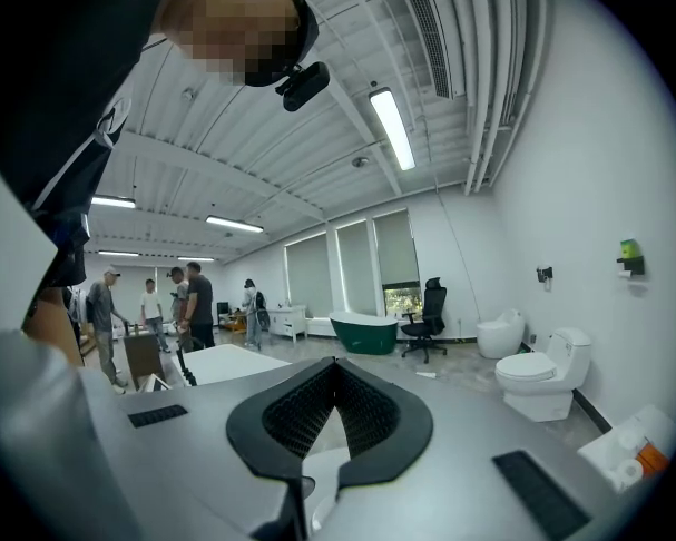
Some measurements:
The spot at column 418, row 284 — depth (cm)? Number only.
286.6
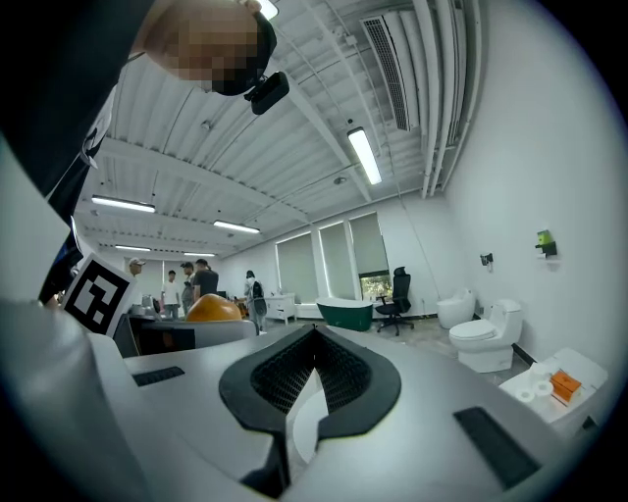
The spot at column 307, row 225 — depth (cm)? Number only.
429.7
